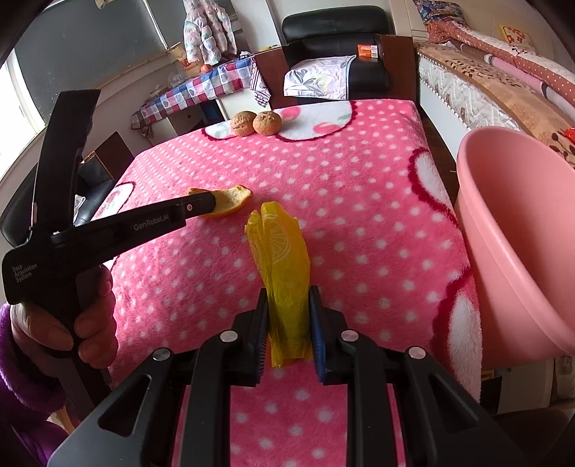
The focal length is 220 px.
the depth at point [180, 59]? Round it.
~122 cm.
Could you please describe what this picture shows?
A hand-held black gripper is in front of a yellow, peel-like piece above a pink polka-dot cloth, with two round brown items, a large pink tub and some furniture around it.
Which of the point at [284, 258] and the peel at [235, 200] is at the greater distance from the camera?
The peel.
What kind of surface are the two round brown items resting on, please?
A cloth-covered table
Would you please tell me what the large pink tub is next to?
The large pink tub is next to the table with the polka-dot cloth.
